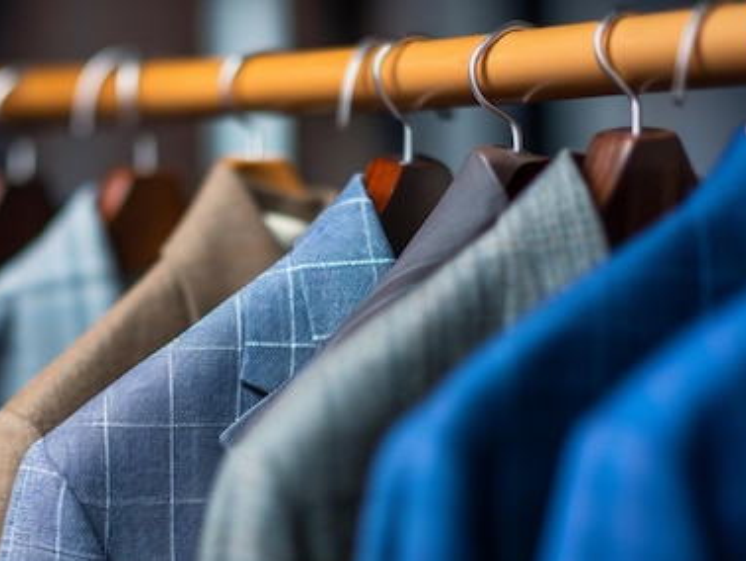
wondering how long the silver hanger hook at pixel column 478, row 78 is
0.07m.
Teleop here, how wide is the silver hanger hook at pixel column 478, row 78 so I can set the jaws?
0.05m.
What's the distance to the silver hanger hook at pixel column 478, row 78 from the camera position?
1.54m.
